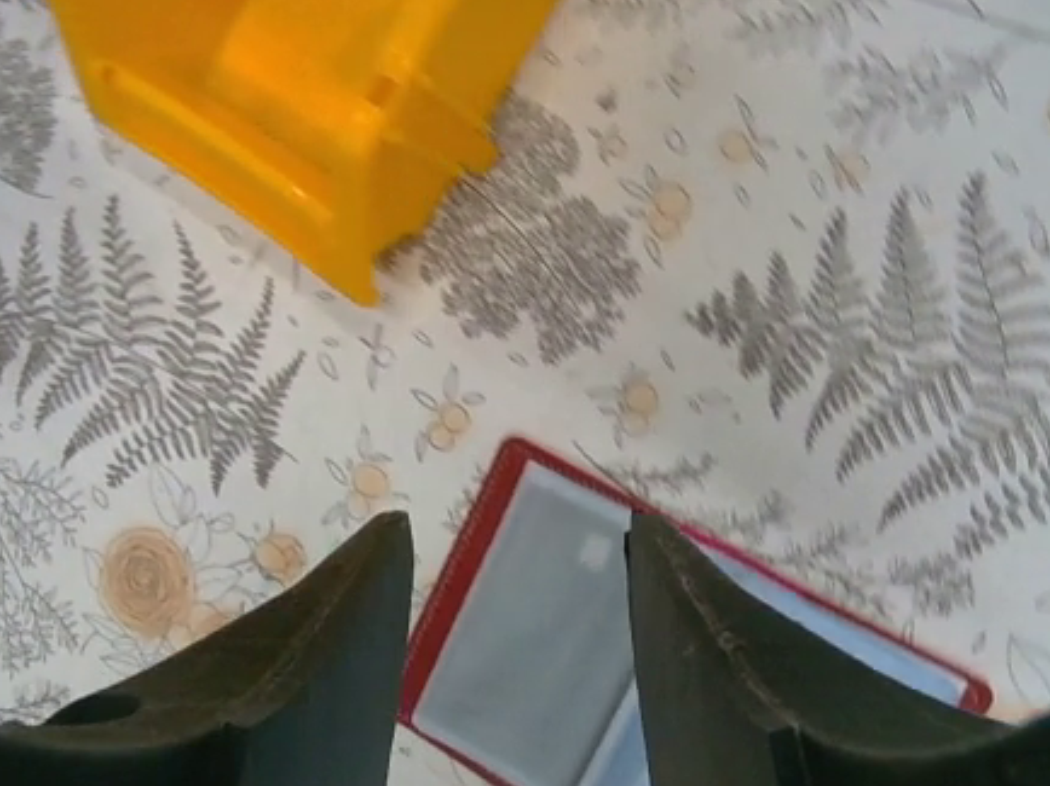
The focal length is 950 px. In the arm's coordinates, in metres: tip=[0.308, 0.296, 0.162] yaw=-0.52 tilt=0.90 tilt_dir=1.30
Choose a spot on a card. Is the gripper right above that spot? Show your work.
Card: pixel (521, 688)
Spot straight below the gripper: (665, 474)
Error right in the picture ≈ -0.044 m
Error up in the picture ≈ -0.068 m
Picture right, in the arm's axes = (cos(yaw), sin(yaw)) = (cos(-0.52), sin(-0.52)) = (0.868, -0.497)
Picture up, in the arm's axes = (-sin(yaw), cos(yaw)) = (0.497, 0.868)
Move = error right · picture right + error up · picture up = -0.044 · (0.868, -0.497) + (-0.068) · (0.497, 0.868) = (-0.072, -0.037) m
Target = tip + move = (0.308, 0.296) + (-0.072, -0.037) = (0.236, 0.259) m
Length of the move = √((-0.072)² + (-0.037)²) = 0.081 m
Lined up (within 0.02 m)? 0.081 ≥ 0.02, so no
